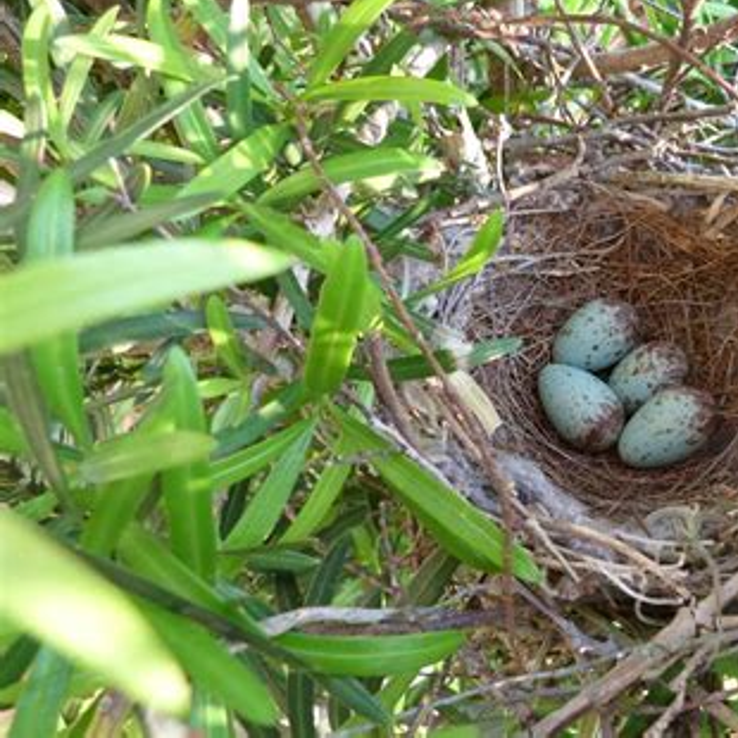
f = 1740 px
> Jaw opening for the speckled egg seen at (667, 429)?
1.6 cm
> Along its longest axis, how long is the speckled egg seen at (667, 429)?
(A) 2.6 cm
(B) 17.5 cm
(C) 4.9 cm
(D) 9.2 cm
A
